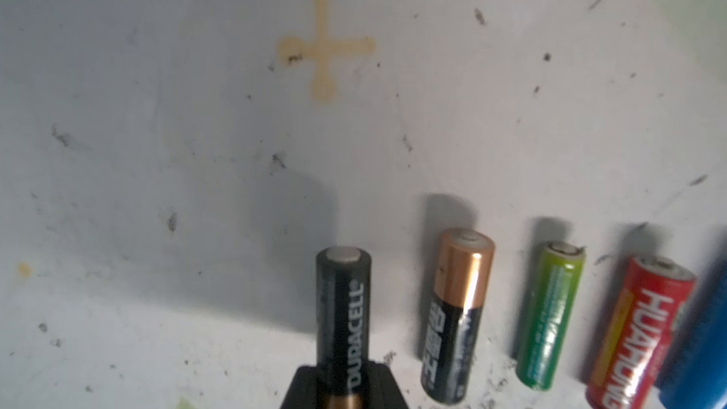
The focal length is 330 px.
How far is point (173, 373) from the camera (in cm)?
11.5
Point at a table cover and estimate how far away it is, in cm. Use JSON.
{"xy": [134, 67], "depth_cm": 8.7}
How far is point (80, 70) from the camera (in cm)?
8.7
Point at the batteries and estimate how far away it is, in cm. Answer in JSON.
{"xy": [457, 314], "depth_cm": 9.0}
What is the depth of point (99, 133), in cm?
9.2
